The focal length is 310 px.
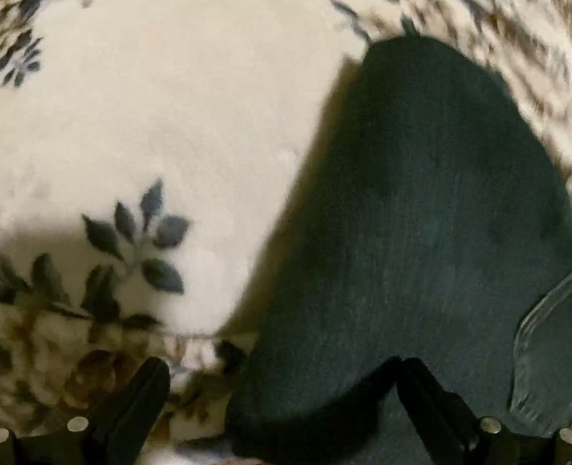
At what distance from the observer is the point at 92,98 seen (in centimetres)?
11.9

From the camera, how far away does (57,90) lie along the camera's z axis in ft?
0.372

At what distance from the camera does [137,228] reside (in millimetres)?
124

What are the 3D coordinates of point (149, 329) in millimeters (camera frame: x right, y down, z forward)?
(-61, 42, 123)

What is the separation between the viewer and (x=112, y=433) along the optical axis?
0.189ft

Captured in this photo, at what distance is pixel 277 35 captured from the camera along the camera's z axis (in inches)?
5.81

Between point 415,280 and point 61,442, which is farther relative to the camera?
point 415,280

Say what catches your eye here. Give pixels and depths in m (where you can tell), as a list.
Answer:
- back pocket [561,350]
- cream floral blanket [177,107]: 0.130 m

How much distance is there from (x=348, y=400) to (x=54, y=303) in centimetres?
13.8

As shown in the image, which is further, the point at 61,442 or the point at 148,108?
the point at 148,108

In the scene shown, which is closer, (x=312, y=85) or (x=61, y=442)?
(x=61, y=442)

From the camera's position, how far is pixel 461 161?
0.131m

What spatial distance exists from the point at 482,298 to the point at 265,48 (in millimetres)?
174

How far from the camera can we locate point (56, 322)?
11.0cm

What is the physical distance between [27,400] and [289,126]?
19.6 centimetres

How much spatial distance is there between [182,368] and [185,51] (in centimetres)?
15.5

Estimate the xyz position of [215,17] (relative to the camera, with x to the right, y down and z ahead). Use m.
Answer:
(-0.037, -0.121, 0.139)

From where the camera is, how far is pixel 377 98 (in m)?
0.130
